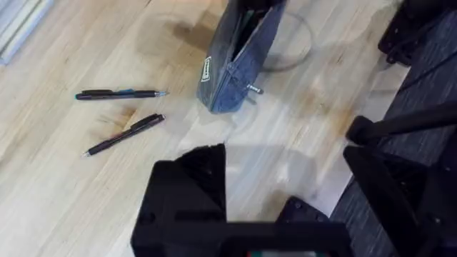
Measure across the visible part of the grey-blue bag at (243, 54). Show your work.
True size ~ 8.8 cm
Edges: (209, 46), (264, 60)
Apparent size = sqrt((264 - 209)**2 + (60 - 46)**2) = 57 px
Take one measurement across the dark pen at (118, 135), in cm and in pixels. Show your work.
True size ~ 14.0 cm
Edges: (83, 153), (163, 115)
Apparent size = sqrt((163 - 83)**2 + (153 - 115)**2) = 89 px
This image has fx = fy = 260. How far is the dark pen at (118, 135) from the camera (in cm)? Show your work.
Depth = focal length * true size / apparent size = 260 * 14.0 / 89 = 40.9 cm
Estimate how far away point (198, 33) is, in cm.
44.9
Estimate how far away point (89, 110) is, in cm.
42.6
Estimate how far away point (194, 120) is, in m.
0.430
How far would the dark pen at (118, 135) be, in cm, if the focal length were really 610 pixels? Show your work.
Depth = focal length * true size / apparent size = 610 * 14.0 / 89 = 96.0 cm
